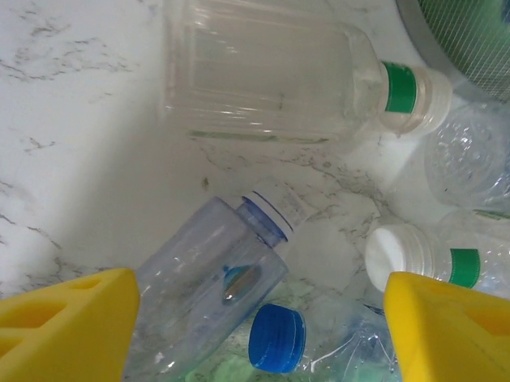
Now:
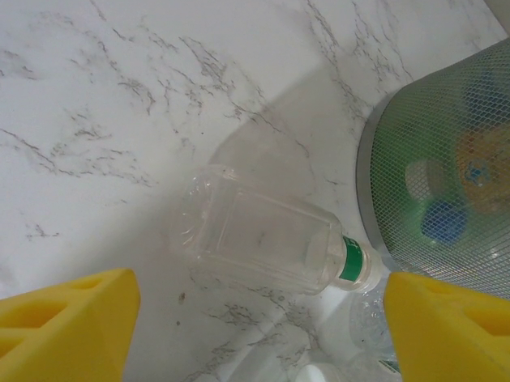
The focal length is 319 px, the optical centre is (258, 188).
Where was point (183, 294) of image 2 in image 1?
[205, 179]
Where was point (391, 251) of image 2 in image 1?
[466, 72]
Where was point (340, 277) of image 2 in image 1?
[387, 109]
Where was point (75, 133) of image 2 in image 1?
[31, 33]
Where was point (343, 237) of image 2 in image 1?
[380, 61]
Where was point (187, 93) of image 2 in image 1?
out of view
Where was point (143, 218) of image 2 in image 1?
[134, 107]
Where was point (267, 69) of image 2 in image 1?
out of view
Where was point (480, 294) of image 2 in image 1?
on the gripper
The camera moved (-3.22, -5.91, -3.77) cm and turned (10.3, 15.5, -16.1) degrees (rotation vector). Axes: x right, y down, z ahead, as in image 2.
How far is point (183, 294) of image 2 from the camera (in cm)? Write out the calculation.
In image 1: (205, 179)
Lens distortion: small
With the camera's turn undone = (205, 179) rotated by (-10.3, -15.5, 16.1) degrees = (107, 209)
Parallax in y = 209 - 294 = -85 px
Pixels from centre = 209 - 188 = 21 px
Depth = (focal length * move down - pixels from centre * move ahead) / parallax = (319 * (-5.91) - 21 * (-3.77)) / (-85) = (-1885.29 - (-79.17)) / (-85) = -1806.12 / (-85) = 21.2 cm
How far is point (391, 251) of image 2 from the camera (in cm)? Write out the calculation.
In image 1: (466, 72)
Lens distortion: small
With the camera's turn undone = (466, 72) rotated by (-10.3, -15.5, 16.1) degrees = (368, 184)
Parallax in y = 184 - 251 = -67 px
Pixels from centre = 184 - 188 = -4 px
Depth = (focal length * move down - pixels from centre * move ahead) / parallax = (319 * (-5.91) - (-4) * (-3.77)) / (-67) = (-1885.29 - 15.08) / (-67) = -1900.37 / (-67) = 28.4 cm
